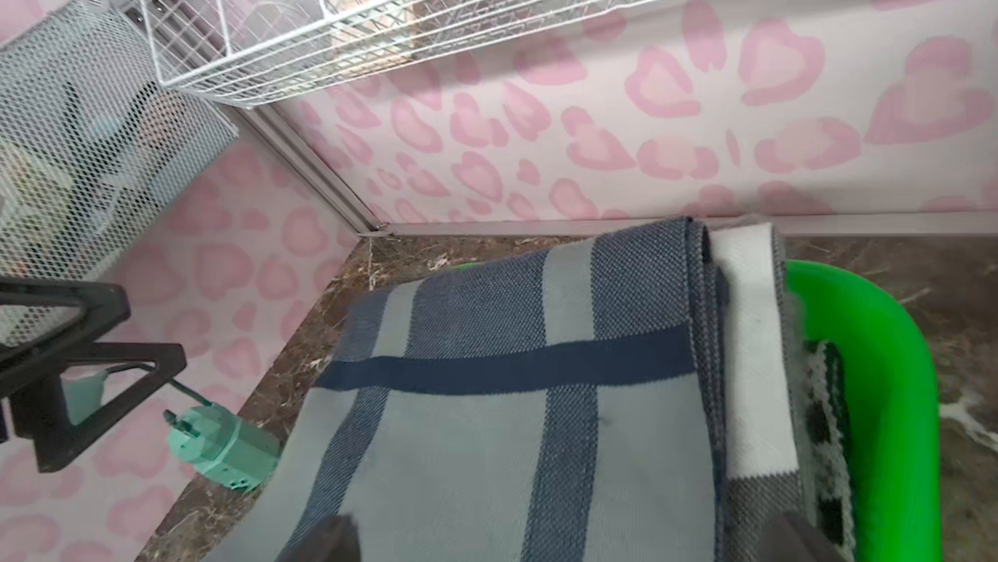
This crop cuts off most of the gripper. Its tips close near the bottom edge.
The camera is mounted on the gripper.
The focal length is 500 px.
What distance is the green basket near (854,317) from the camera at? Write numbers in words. Twenty-six centimetres
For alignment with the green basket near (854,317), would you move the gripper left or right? Right
